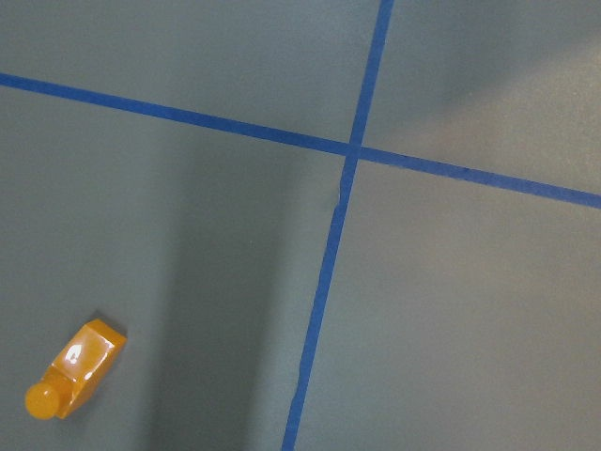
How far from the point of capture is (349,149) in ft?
1.12

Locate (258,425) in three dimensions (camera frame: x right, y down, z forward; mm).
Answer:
(-35, 164, 354)

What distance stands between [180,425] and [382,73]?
1.075 ft

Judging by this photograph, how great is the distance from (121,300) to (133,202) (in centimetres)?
8.1

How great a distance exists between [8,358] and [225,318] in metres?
0.19

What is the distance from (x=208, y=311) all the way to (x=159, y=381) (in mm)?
72

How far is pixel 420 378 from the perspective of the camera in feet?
1.13

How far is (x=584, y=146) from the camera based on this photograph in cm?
33.2

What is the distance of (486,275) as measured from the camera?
13.38 inches

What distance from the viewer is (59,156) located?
0.36 meters

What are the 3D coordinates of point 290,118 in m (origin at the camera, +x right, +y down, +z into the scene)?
(-0.009, -0.084, 0.345)

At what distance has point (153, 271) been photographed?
35.6 centimetres

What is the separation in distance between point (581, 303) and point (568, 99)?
0.517ft

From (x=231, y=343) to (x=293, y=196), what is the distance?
0.13 meters

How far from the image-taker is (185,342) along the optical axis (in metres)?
0.36

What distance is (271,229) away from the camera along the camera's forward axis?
0.35 metres

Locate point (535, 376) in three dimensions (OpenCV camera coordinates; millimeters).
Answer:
(184, 119, 340)

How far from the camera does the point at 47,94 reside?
1.171ft

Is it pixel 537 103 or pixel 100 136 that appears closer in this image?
pixel 537 103
